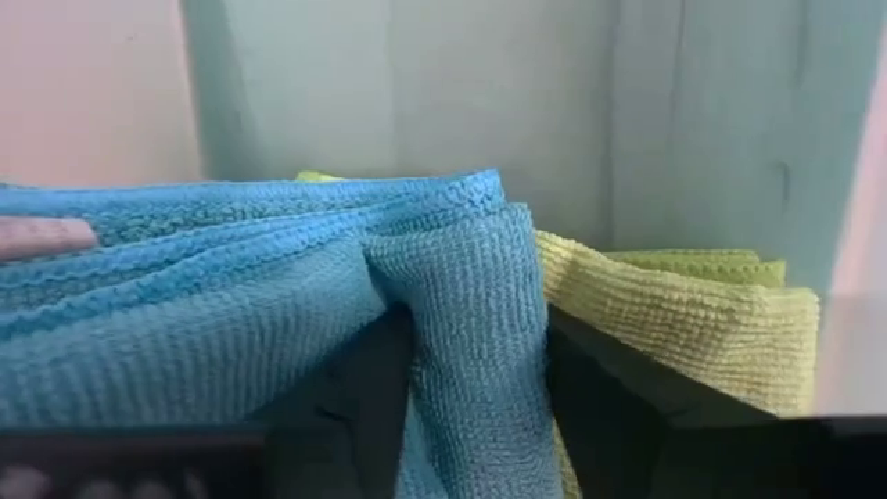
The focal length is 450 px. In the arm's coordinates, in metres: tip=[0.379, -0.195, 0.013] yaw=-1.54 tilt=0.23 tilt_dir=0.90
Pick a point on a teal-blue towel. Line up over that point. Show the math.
Teal-blue towel: pixel (168, 325)
Where the gripper would land: (484, 322)
Offset right in the picture ≈ -0.054 m
Offset up in the picture ≈ 0.011 m
Picture right, in the arm's axes = (cos(yaw), sin(yaw)) = (cos(-1.54), sin(-1.54)) = (0.031, -1.000)
Picture up, in the arm's axes = (-sin(yaw), cos(yaw)) = (1.000, 0.031)
Move = offset right × picture right + offset up × picture up = -0.054 × (0.031, -1.000) + 0.011 × (1.000, 0.031) = (0.009, 0.054) m
Target = tip + move = (0.379, -0.195) + (0.009, 0.054) = (0.388, -0.141) m
Distance to move = √(0.009² + 0.054²) = 0.055 m
Already lined up (within 0.02 m)? 0.055 ≥ 0.02, so no
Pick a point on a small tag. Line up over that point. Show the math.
Small tag: pixel (35, 236)
Where the gripper would land: (484, 322)
Offset right in the picture ≈ -0.090 m
Offset up in the picture ≈ 0.024 m
Picture right, in the arm's axes = (cos(yaw), sin(yaw)) = (cos(-1.54), sin(-1.54)) = (0.031, -1.000)
Picture up, in the arm's axes = (-sin(yaw), cos(yaw)) = (1.000, 0.031)
Move = offset right × picture right + offset up × picture up = -0.090 × (0.031, -1.000) + 0.024 × (1.000, 0.031) = (0.021, 0.091) m
Target = tip + move = (0.379, -0.195) + (0.021, 0.091) = (0.400, -0.104) m
Distance to move = √(0.021² + 0.091²) = 0.093 m
Already lined up (within 0.02 m)? 0.093 ≥ 0.02, so no
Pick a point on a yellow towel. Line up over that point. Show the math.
Yellow towel: pixel (700, 307)
Where the gripper would land: (484, 322)
Offset right in the picture ≈ 0.045 m
Offset up in the picture ≈ 0.010 m
Picture right, in the arm's axes = (cos(yaw), sin(yaw)) = (cos(-1.54), sin(-1.54)) = (0.031, -1.000)
Picture up, in the arm's axes = (-sin(yaw), cos(yaw)) = (1.000, 0.031)
Move = offset right × picture right + offset up × picture up = 0.045 × (0.031, -1.000) + 0.010 × (1.000, 0.031) = (0.011, -0.045) m
Target = tip + move = (0.379, -0.195) + (0.011, -0.045) = (0.390, -0.240) m
Distance to move = √(0.011² + (-0.045)²) = 0.046 m
Already lined up (within 0.02 m)? 0.046 ≥ 0.02, so no
